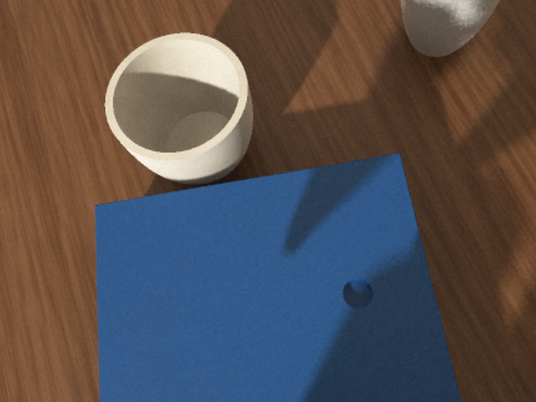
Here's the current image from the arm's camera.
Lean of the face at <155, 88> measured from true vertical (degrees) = 8
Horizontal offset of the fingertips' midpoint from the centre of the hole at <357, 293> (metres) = 0.059
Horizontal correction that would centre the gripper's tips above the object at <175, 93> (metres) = 0.138
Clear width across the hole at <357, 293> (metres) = 0.012
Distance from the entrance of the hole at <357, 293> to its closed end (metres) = 0.004
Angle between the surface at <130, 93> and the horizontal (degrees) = 87
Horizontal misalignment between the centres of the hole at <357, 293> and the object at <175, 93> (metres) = 0.115
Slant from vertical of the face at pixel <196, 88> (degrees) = 16
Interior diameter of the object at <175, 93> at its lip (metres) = 0.057
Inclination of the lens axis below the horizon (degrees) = 69
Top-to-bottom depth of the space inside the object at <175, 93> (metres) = 0.047
